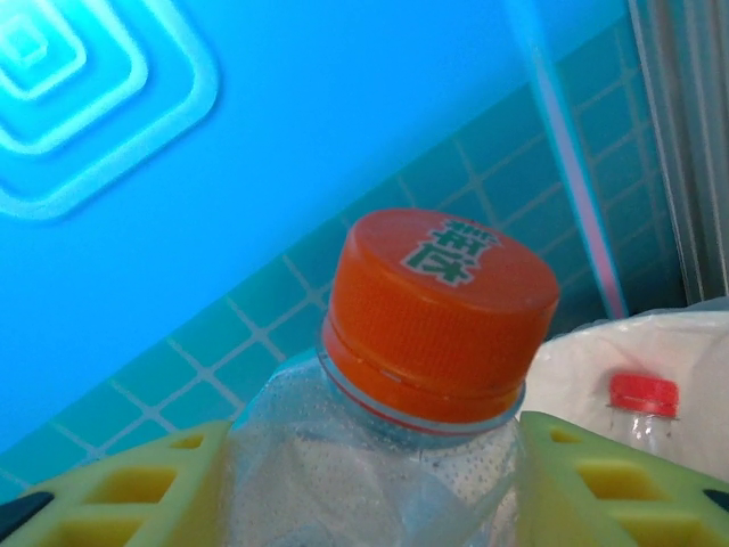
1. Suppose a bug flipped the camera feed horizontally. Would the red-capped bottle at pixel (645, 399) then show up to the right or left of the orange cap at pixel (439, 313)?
left
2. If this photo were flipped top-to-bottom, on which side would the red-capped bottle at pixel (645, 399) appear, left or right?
right
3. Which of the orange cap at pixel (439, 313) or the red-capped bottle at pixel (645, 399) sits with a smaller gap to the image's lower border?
the red-capped bottle
